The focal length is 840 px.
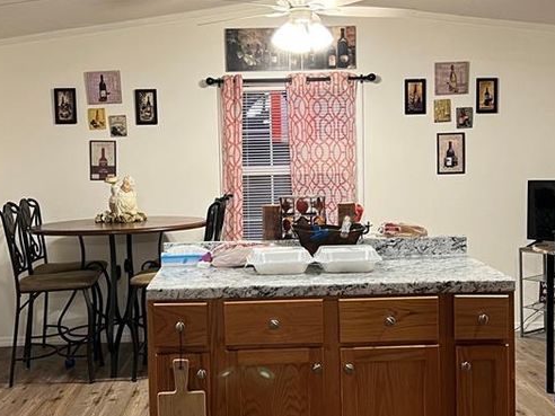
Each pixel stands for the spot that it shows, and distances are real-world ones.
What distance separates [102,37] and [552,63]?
3.37 m

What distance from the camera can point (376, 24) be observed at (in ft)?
20.6

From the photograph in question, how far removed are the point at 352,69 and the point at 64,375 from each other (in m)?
2.99

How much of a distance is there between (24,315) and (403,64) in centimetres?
338

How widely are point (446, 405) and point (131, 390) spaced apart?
104 inches

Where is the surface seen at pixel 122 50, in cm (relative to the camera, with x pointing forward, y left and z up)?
(619, 114, 116)

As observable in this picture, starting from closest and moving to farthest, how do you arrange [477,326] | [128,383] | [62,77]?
[477,326] < [128,383] < [62,77]

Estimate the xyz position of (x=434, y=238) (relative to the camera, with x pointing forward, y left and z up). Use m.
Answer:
(3.50, -0.65, -0.13)

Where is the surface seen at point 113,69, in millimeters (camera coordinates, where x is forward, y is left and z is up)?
(6186, 1207, 1020)

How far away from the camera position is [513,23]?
6.30m

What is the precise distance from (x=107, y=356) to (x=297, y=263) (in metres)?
3.26

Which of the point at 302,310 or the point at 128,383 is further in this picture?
the point at 128,383

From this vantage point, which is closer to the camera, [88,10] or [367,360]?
[367,360]

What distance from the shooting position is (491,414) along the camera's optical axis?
2921 millimetres

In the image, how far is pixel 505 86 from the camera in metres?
6.34

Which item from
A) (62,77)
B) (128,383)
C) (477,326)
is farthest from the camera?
(62,77)

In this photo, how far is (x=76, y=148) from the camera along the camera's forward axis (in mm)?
6205

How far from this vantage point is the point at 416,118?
20.7 feet

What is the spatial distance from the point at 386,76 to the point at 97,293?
2640 millimetres

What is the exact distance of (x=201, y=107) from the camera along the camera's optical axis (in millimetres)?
6236

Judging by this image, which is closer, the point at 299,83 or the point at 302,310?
the point at 302,310

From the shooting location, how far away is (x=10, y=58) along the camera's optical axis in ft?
20.2

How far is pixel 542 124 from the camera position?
251 inches
